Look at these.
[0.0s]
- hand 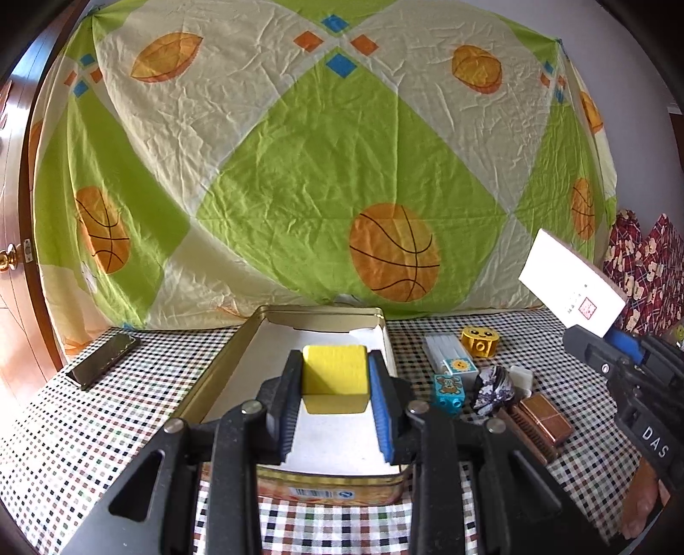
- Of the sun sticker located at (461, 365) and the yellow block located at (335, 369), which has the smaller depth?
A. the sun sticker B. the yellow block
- B
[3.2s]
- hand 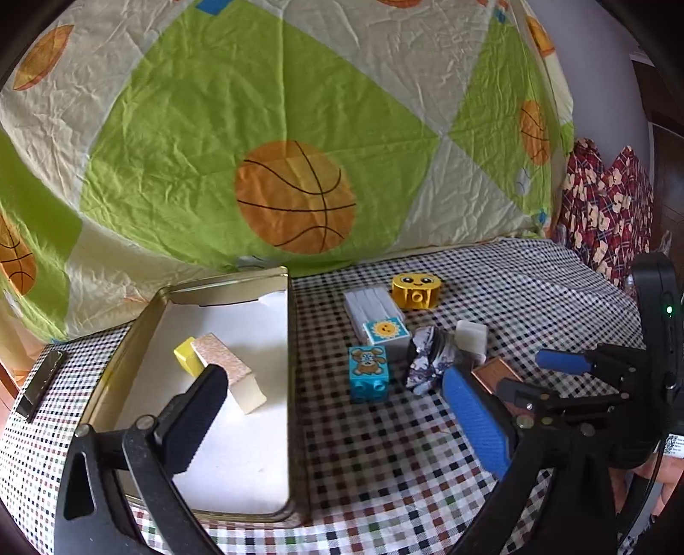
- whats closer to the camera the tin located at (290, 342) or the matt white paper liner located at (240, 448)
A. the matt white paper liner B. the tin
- A
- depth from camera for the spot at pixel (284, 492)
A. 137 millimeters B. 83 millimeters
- A
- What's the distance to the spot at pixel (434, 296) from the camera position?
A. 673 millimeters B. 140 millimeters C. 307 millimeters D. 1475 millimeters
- C
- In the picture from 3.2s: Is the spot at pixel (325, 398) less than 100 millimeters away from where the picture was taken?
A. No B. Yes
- A
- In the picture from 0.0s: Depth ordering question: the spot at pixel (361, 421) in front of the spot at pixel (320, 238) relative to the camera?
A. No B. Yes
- B
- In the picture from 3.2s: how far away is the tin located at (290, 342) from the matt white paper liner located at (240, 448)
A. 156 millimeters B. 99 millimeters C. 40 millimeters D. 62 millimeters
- B
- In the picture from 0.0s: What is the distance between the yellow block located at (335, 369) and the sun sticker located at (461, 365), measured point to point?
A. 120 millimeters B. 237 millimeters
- B
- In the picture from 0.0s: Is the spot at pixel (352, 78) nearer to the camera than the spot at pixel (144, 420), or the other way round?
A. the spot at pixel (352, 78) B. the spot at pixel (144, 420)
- B
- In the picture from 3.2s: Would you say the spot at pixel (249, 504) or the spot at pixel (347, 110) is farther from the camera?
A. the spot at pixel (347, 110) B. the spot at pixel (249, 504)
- A
